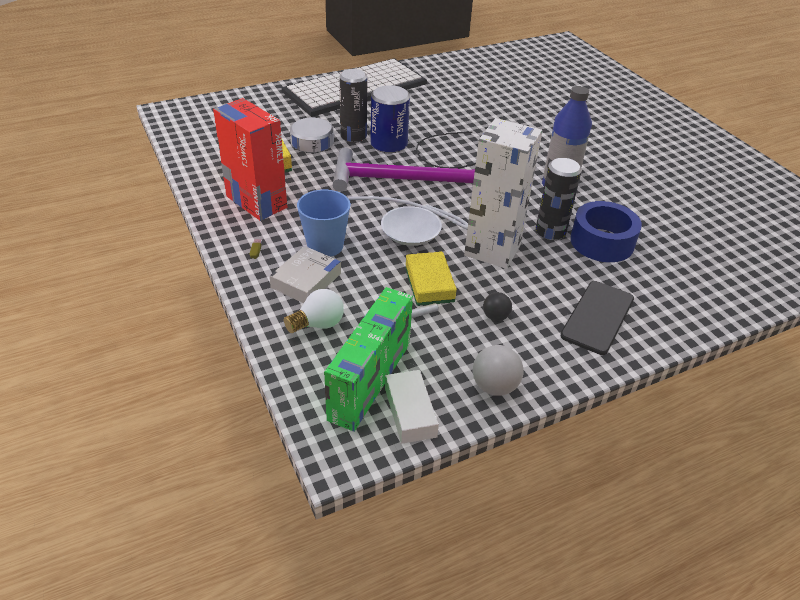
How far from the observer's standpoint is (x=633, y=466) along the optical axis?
168.7cm

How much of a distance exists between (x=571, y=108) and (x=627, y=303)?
363 millimetres

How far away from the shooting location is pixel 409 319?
973 millimetres

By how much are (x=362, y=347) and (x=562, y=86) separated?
3.390 ft

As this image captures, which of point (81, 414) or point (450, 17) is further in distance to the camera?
point (450, 17)

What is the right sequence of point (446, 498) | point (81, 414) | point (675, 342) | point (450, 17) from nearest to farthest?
point (675, 342)
point (446, 498)
point (81, 414)
point (450, 17)

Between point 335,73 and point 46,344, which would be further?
point 46,344

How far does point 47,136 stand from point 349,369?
91.92 inches

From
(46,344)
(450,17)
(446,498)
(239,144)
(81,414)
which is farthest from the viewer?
(450,17)

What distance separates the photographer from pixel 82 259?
2.165 meters

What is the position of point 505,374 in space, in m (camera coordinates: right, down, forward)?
(0.135, 0.095, 0.908)

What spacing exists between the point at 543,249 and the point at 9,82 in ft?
8.953

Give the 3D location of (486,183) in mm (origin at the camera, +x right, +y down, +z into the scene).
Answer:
(129, -174, 1065)

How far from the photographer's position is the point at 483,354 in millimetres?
927

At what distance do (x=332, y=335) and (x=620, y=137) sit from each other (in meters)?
0.816

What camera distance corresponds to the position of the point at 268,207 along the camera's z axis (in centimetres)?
121.5

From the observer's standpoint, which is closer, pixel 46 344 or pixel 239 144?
pixel 239 144

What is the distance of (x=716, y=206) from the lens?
130.4 centimetres

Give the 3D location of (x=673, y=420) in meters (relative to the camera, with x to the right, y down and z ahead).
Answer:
(0.689, 0.303, 1.793)

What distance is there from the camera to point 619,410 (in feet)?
5.940

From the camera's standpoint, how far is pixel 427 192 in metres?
1.302

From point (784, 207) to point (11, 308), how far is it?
1.934 m

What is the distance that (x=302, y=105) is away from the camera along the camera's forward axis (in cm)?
150.3
